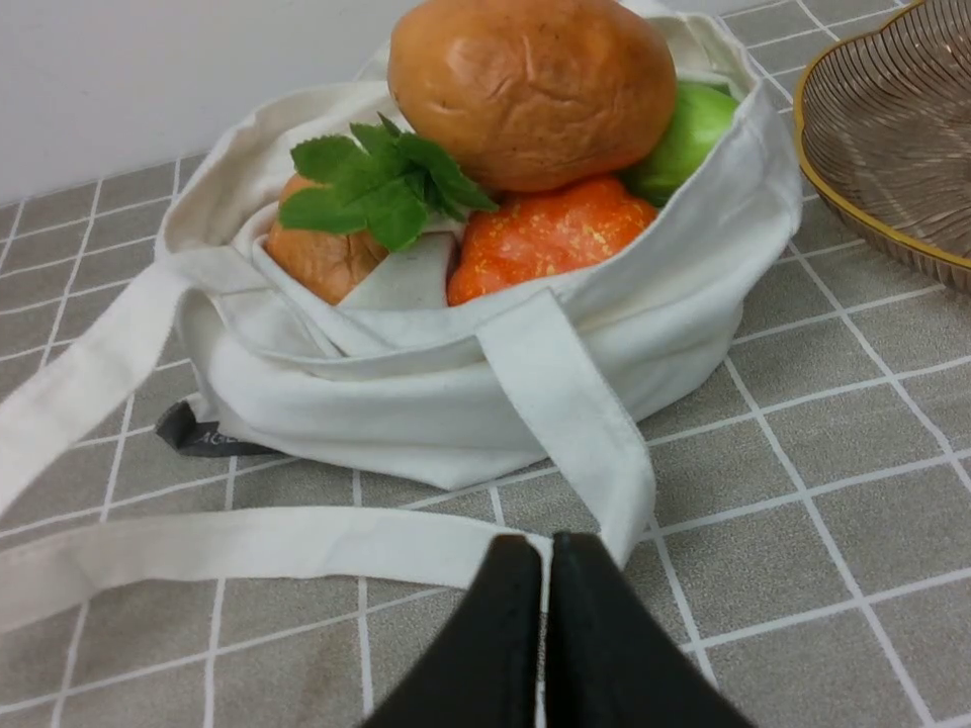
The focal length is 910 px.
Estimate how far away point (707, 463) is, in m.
0.31
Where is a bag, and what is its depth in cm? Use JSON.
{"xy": [406, 387], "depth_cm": 26.4}
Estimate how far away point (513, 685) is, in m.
0.08
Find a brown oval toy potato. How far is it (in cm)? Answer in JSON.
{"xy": [532, 82], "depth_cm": 27.3}
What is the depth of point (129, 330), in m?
0.27
